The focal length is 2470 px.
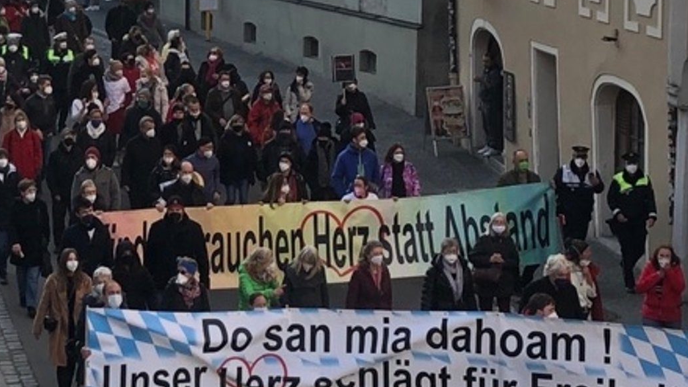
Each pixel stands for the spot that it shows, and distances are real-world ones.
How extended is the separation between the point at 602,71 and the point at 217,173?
4401 mm

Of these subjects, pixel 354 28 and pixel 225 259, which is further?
pixel 354 28

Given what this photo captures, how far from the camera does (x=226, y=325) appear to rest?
17.8 meters

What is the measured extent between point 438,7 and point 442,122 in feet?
13.1

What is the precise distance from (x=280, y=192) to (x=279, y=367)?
5.86m

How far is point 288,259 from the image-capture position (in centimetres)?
2300

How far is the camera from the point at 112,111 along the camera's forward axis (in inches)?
1186

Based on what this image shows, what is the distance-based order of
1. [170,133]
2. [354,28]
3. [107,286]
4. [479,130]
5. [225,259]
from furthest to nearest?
[354,28] > [479,130] > [170,133] > [225,259] > [107,286]

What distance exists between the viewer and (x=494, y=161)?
31.9 metres

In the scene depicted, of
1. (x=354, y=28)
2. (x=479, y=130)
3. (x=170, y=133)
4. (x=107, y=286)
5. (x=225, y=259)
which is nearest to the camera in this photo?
(x=107, y=286)

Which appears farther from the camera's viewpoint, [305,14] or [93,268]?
[305,14]

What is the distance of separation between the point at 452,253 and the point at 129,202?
267 inches

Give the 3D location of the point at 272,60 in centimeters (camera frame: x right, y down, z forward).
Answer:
(-123, -230, 4272)

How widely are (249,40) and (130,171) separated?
18216mm

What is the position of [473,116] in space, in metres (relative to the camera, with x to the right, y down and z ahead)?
(1.73, -1.03, 32.92)

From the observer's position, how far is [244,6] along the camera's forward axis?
1733 inches

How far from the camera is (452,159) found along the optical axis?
106ft

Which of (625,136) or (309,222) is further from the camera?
(625,136)

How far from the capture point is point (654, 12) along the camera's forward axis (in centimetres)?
2523

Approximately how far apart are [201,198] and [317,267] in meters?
5.07

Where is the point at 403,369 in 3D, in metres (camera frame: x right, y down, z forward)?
(0.44, 1.28, 18.05)

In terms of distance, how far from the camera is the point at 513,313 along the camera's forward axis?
19.0 m

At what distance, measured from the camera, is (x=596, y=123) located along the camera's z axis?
2734 centimetres
